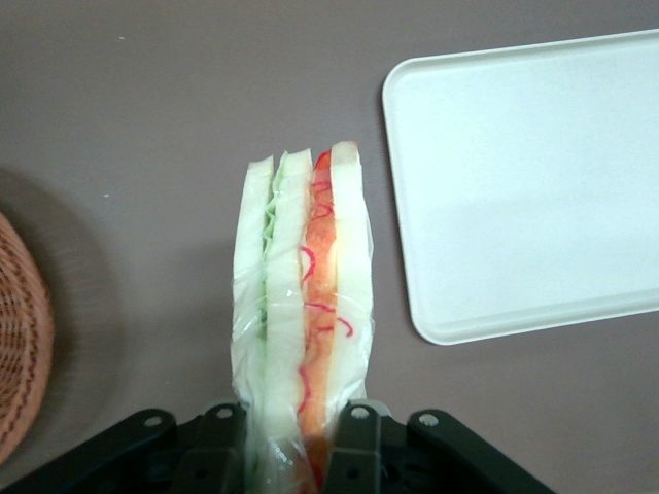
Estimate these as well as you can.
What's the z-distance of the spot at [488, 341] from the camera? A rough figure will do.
Approximately 39 centimeters.
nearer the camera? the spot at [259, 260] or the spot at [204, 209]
The spot at [259, 260].
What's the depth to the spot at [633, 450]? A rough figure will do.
Approximately 41 centimeters.
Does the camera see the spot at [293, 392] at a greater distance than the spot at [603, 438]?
No.
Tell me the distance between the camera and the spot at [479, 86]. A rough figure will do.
Approximately 37 centimeters.
